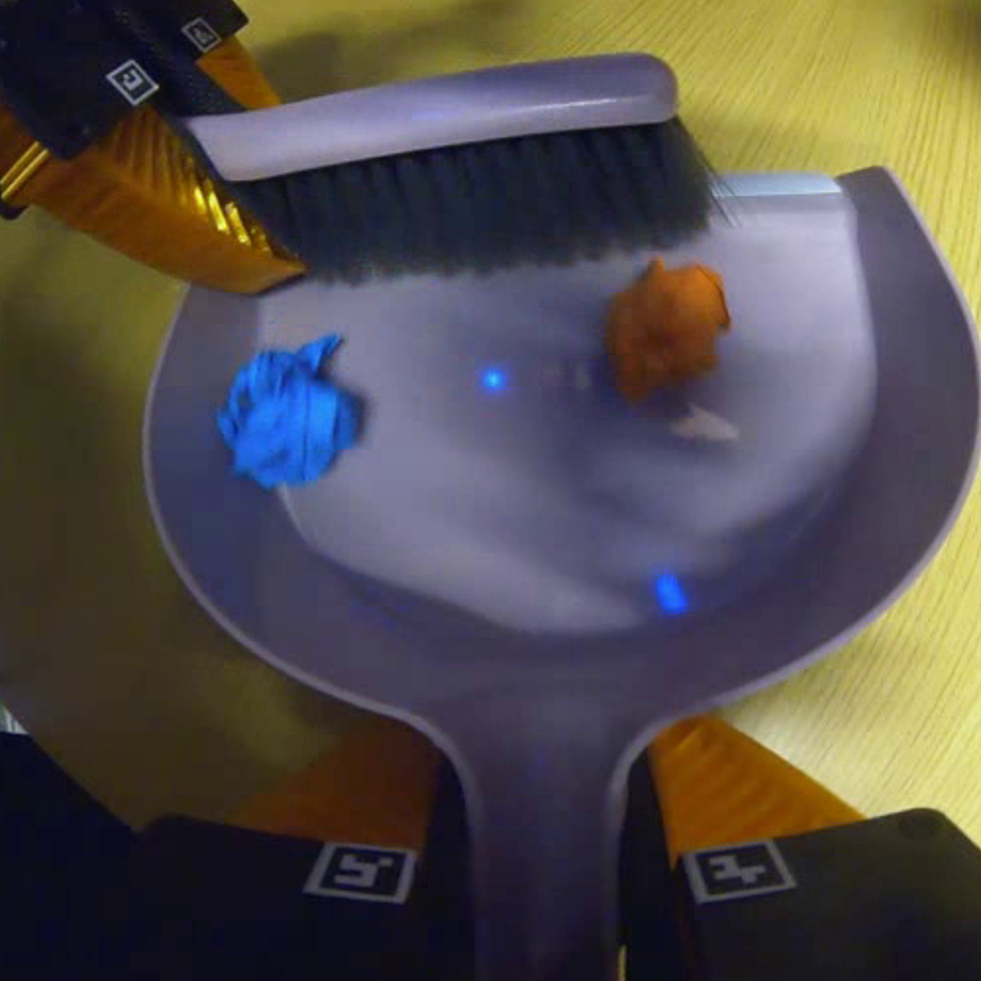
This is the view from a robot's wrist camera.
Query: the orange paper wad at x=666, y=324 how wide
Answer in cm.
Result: 3.3 cm
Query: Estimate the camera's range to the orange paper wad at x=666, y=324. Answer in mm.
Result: 150 mm
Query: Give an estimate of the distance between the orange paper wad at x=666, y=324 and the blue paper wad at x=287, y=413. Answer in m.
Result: 0.103 m
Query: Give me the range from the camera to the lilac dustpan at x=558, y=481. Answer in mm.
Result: 154 mm
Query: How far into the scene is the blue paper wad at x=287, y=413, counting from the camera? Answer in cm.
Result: 16.0 cm
